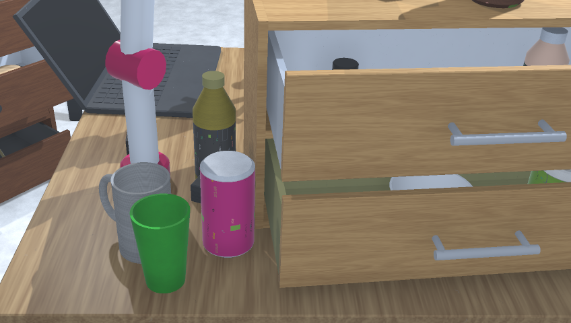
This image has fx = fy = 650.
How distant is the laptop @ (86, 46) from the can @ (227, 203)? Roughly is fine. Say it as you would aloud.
Fifty-nine centimetres.
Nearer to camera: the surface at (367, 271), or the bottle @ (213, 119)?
The surface at (367, 271).
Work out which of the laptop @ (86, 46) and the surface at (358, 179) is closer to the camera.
The surface at (358, 179).
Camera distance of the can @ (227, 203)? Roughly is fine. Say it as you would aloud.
Seventy-seven centimetres.
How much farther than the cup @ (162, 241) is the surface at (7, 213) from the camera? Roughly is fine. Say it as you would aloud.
One hundred nineteen centimetres.
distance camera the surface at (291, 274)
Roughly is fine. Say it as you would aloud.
Seventy-five centimetres.
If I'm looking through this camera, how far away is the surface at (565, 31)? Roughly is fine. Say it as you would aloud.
Seventy-nine centimetres.
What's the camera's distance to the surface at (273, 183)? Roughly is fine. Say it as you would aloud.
Eighty centimetres.
